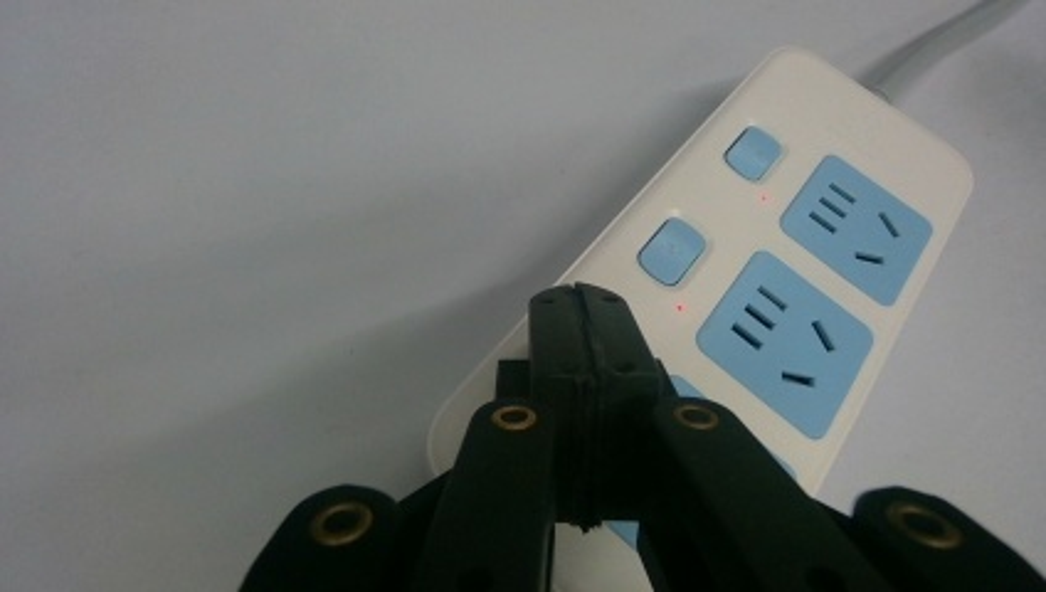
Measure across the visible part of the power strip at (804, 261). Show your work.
True size ~ 6.9 cm
Endpoints: (673, 158), (896, 333)
Size in pixels = sqrt((896 - 673)**2 + (333 - 158)**2) = 283 px
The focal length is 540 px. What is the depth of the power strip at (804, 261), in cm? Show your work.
Distance = focal length * true size / size in pixels = 540 * 6.9 / 283 = 13.2 cm
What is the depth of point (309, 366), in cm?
13.3
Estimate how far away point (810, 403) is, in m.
0.12
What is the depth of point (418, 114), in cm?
16.8
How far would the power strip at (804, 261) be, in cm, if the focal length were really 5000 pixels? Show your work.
Distance = focal length * true size / size in pixels = 5000 * 6.9 / 283 = 121.9 cm
